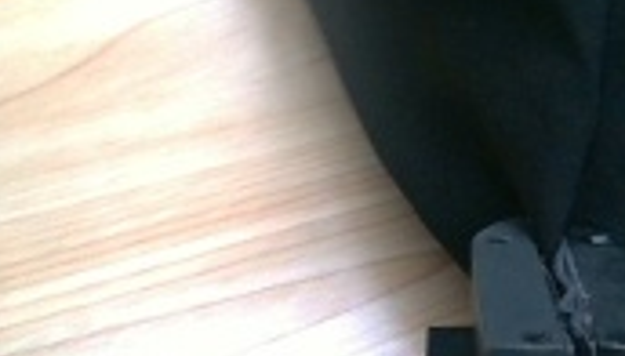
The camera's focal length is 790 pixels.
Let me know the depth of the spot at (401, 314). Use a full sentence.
By my estimate, the spot at (401, 314) is 5.2 inches from the camera.

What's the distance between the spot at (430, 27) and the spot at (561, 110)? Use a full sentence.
Going straight from the spot at (430, 27) to the spot at (561, 110) covers 1.2 inches.

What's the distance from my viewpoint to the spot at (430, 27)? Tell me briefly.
The spot at (430, 27) is at a depth of 5.5 inches.

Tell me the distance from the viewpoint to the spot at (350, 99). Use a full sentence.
The z-distance from the camera to the spot at (350, 99) is 6.0 inches.

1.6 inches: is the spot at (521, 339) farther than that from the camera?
Yes

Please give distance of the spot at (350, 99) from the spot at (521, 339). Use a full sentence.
Measured in 3D, the distance from the spot at (350, 99) to the spot at (521, 339) is 3.1 inches.

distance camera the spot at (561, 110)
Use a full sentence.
Seen from the camera, the spot at (561, 110) lies at a depth of 4.8 inches.

